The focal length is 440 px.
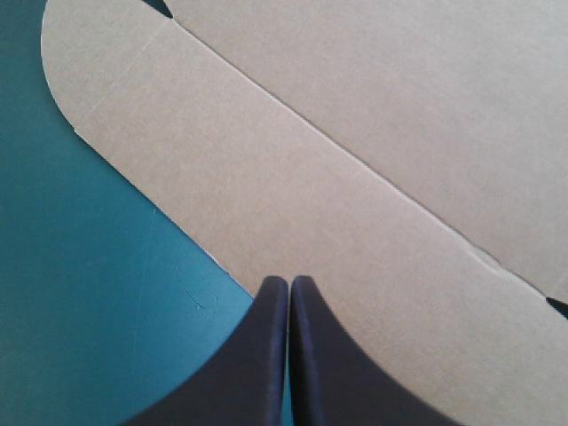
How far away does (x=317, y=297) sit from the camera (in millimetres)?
105

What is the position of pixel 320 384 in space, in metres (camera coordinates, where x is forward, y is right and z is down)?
(0.070, 0.006, 0.031)

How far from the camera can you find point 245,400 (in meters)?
0.065

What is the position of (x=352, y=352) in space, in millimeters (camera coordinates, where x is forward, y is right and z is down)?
(82, 13, 30)

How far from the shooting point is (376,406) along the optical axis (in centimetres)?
6.4

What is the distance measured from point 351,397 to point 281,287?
4.5 centimetres

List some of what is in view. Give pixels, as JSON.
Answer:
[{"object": "lid", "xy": [293, 186]}]

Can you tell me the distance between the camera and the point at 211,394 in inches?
2.62

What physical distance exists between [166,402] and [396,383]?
36 mm

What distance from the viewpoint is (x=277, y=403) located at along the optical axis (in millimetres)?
65

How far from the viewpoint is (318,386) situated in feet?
0.230

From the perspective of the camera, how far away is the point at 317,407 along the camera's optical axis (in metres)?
0.063

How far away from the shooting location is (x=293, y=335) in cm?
9.8
